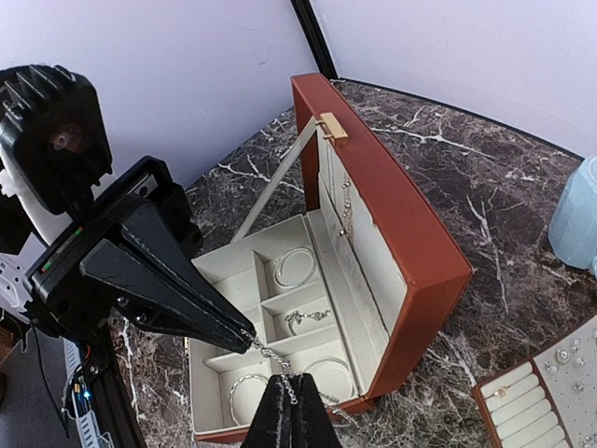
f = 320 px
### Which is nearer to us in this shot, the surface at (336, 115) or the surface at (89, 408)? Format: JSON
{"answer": "surface at (336, 115)"}

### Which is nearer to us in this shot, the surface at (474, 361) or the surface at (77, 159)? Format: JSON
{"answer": "surface at (77, 159)"}

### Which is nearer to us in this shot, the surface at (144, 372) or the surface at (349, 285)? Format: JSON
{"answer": "surface at (349, 285)"}

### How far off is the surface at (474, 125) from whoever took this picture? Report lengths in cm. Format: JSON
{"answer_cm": 45.0}

